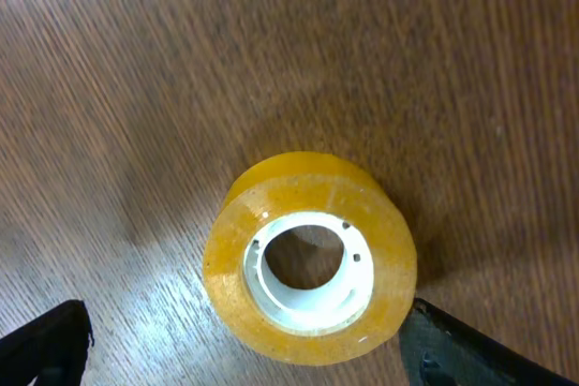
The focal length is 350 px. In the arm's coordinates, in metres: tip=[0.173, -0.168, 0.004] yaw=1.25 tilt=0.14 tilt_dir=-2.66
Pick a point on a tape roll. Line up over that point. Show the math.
Tape roll: at (316, 326)
Where the gripper would land: (244, 317)
Gap right in the image ≈ 0.019 m
Gap up in the image ≈ -0.001 m
Image right, in the arm's axes = (cos(yaw), sin(yaw)) = (cos(1.25), sin(1.25)) = (0.315, 0.949)
Image up, in the arm's axes = (-sin(yaw), cos(yaw)) = (-0.949, 0.315)
Move = gap right × image right + gap up × image up = 0.019 × (0.315, 0.949) + (-0.001) × (-0.949, 0.315) = (0.007, 0.018) m
New position = tip + move = (0.173, -0.168) + (0.007, 0.018) = (0.180, -0.150) m
Length of the move = √(0.007² + 0.018²) = 0.019 m
Lined up before moving (within 0.02 m)? 0.019 < 0.02, so yes
